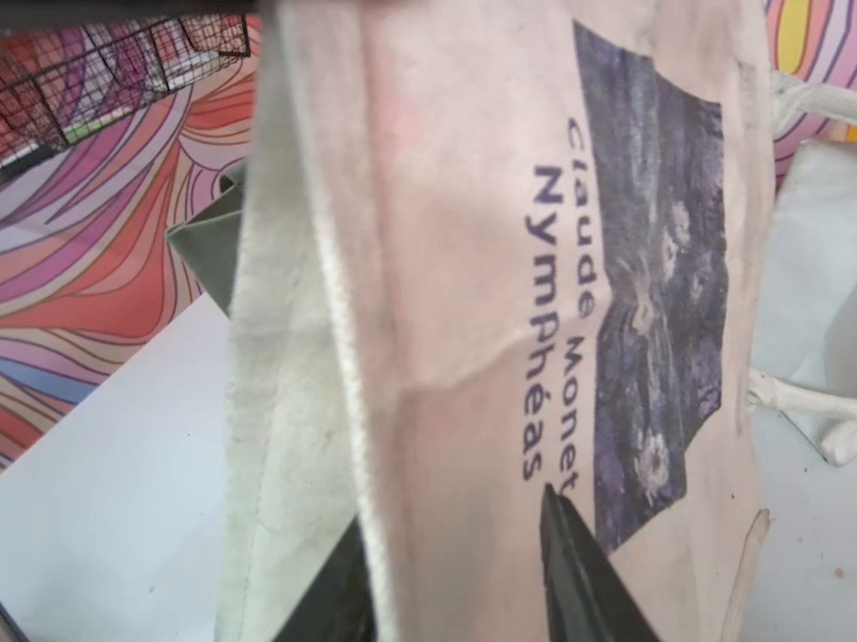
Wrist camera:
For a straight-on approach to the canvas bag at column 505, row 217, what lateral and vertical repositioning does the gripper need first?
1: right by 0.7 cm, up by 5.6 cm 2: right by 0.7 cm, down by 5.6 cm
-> 1
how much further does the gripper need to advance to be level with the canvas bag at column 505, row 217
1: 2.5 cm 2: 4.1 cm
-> 1
